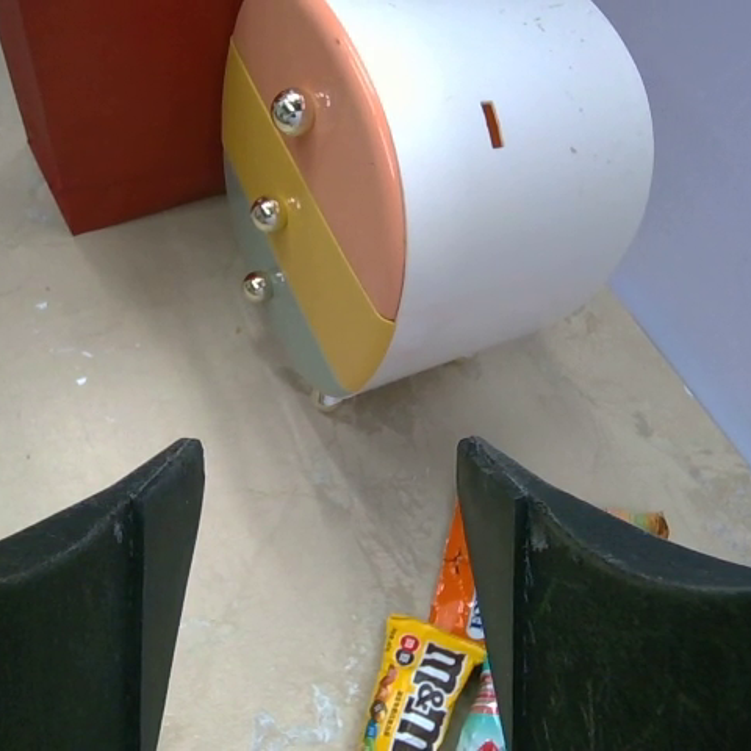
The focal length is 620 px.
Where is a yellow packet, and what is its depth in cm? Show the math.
Position in the image: (426, 668)
Opposite edges: (378, 682), (456, 699)
Apparent size = sqrt((456 - 378)^2 + (699 - 682)^2) = 80 px
Real size: about 4.8 cm
Distance = focal length * real size / apparent size = 620 * 4.8 / 80 = 37.2 cm
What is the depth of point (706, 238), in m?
0.514
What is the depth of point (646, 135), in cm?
32.6
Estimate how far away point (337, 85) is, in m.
0.280
